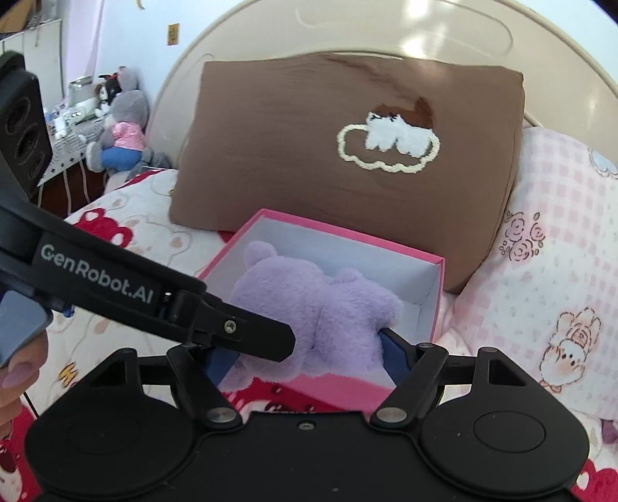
Operator: Find the distance between point [420, 307] and the camera. Use inches. Don't use digits.
Robot: seventeen inches
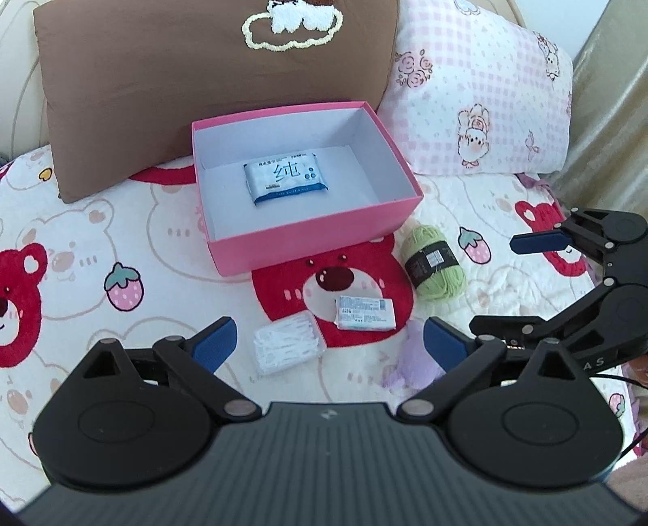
Operator: Find the distance between point [165, 185] and the camera. Use inches. Don't use digits.
Robot: seventeen inches
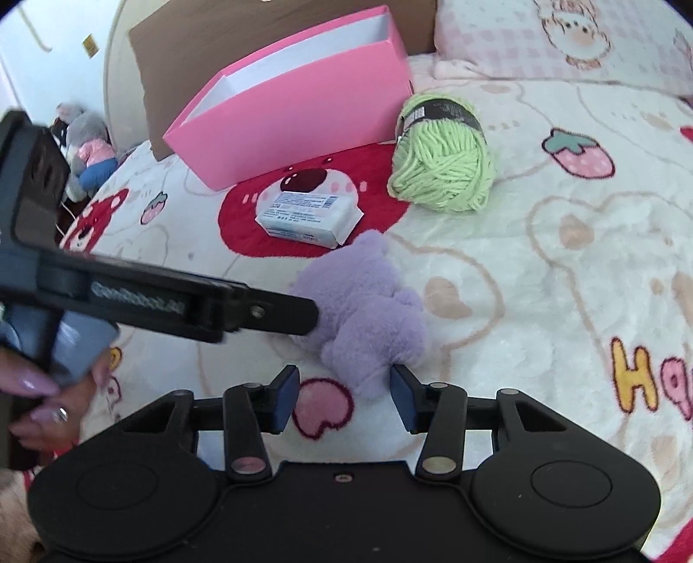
Operator: Find the distance between point [531, 159] and the camera. Use inches. Don't use digits.
Robot: nine inches
